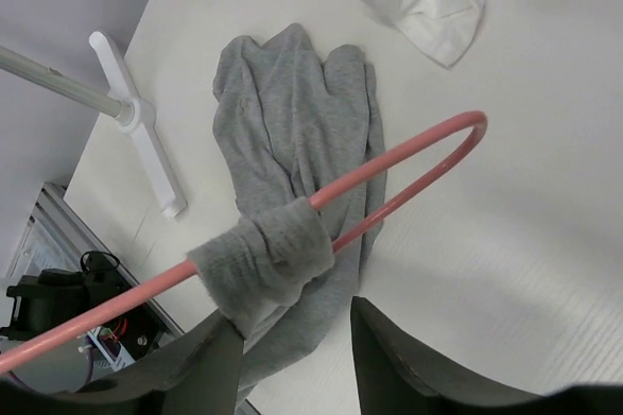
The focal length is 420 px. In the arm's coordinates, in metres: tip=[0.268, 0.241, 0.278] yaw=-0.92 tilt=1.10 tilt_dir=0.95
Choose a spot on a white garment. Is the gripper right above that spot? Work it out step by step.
White garment: at (440, 27)
Going straight down, the gripper lands at: (295, 309)
Offset right in the image ≈ 0.013 m
Offset up in the image ≈ 0.275 m
Image right, in the arm's axes = (cos(yaw), sin(yaw)) = (cos(-0.92), sin(-0.92)) = (0.606, -0.796)
Image up, in the arm's axes = (-sin(yaw), cos(yaw)) = (0.796, 0.606)
Move = offset right × image right + offset up × image up = 0.013 × (0.606, -0.796) + 0.275 × (0.796, 0.606) = (0.227, 0.156) m
Target = tip + move = (0.268, 0.241) + (0.227, 0.156) = (0.495, 0.397) m
Length of the move = √(0.227² + 0.156²) = 0.275 m
Lined up (within 0.02 m)? 0.275 ≥ 0.02, so no
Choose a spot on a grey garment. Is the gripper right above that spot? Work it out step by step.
Grey garment: at (296, 122)
Going straight down, the gripper lands at: (295, 309)
Offset right in the image ≈ -0.145 m
Offset up in the image ≈ 0.212 m
Image right, in the arm's axes = (cos(yaw), sin(yaw)) = (cos(-0.92), sin(-0.92)) = (0.606, -0.796)
Image up, in the arm's axes = (-sin(yaw), cos(yaw)) = (0.796, 0.606)
Move = offset right × image right + offset up × image up = -0.145 × (0.606, -0.796) + 0.212 × (0.796, 0.606) = (0.081, 0.244) m
Target = tip + move = (0.268, 0.241) + (0.081, 0.244) = (0.349, 0.485) m
Length of the move = √(0.081² + 0.244²) = 0.257 m
Lined up (within 0.02 m)? 0.257 ≥ 0.02, so no
